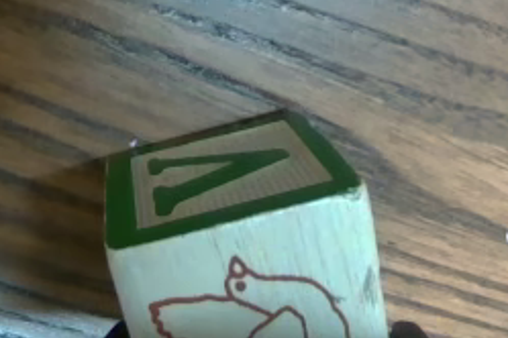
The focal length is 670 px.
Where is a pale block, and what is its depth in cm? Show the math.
Pixel: (241, 227)
Opposite edges: (123, 315), (375, 249)
Span in the image = √((375 − 123)² + (315 − 249)²) = 260 px
Physical span ≈ 3.0 cm
Distance = focal length × physical span / span in the image = 670 × 3.0 / 260 = 7.7 cm
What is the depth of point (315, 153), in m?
0.088
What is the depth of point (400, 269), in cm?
11.8
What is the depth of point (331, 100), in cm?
10.5
